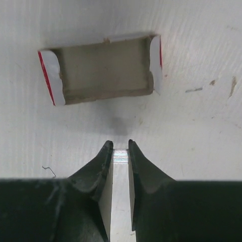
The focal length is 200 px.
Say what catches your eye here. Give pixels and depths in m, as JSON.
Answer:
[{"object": "small silvery strip", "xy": [120, 155], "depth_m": 0.170}]

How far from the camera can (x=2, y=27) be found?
122mm

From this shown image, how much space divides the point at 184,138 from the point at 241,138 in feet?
0.164

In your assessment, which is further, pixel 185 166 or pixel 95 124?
pixel 185 166

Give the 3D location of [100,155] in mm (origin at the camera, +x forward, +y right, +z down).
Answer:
(111, -12, 20)

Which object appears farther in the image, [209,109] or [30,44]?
[209,109]

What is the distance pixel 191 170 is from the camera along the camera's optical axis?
0.183 meters

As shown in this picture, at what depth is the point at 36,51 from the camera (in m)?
0.129

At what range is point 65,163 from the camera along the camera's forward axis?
0.576 ft

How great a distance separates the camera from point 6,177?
0.595ft

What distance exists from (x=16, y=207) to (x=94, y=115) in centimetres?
12.3

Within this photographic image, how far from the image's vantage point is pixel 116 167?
7.07 inches

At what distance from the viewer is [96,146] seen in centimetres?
16.7

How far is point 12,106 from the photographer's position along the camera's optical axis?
0.147m

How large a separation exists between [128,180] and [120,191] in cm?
1.7

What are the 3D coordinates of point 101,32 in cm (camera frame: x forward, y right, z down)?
(12.5, -1.2, -5.6)

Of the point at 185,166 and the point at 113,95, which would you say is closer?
the point at 113,95

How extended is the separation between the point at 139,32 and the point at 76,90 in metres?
0.058
